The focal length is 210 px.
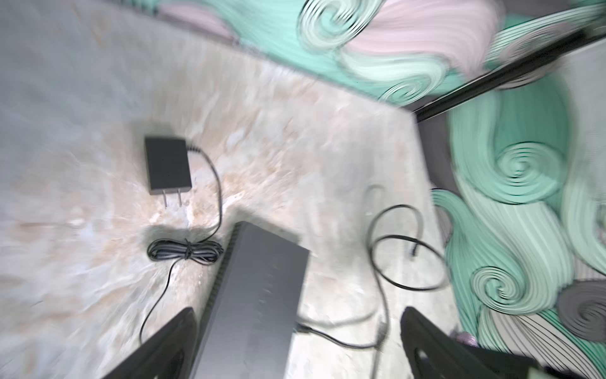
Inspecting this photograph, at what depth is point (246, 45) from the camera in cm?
33.0

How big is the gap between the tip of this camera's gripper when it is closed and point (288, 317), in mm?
179

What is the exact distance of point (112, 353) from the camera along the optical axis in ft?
0.575

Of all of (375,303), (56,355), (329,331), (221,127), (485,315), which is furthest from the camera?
(485,315)

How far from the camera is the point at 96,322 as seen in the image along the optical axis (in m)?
0.173

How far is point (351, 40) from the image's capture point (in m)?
0.380

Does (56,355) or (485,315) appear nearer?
(56,355)

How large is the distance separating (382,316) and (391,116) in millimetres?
446

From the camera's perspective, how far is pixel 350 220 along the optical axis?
1.260 feet

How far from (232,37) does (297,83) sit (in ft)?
0.385

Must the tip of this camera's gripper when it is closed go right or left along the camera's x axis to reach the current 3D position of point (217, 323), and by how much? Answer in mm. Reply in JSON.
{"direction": "left", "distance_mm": 78}

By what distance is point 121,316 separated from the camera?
183mm

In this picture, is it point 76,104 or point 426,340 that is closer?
point 426,340

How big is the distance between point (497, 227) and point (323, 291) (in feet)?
1.826

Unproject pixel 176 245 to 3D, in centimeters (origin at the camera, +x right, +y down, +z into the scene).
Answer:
(-11.8, 4.6, 20.7)

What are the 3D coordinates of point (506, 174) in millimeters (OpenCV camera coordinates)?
(537, -50, 548)

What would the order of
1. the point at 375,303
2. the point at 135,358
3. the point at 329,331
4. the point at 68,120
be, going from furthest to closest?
the point at 375,303 > the point at 329,331 > the point at 68,120 > the point at 135,358

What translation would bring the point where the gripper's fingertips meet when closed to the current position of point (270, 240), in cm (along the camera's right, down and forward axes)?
(-3.3, 0.1, 16.1)

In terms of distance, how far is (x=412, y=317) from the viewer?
0.282ft

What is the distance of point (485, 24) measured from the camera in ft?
1.319

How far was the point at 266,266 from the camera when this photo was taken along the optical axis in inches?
9.72

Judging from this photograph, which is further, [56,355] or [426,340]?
[56,355]

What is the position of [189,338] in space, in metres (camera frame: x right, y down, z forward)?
(-0.045, 0.055, 0.087)

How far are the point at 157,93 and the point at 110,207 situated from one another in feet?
0.400

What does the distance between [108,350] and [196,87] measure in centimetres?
25.9

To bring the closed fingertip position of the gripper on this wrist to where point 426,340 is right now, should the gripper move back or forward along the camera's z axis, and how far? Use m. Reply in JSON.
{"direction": "back", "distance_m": 0.017}

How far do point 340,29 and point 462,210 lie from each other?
578mm
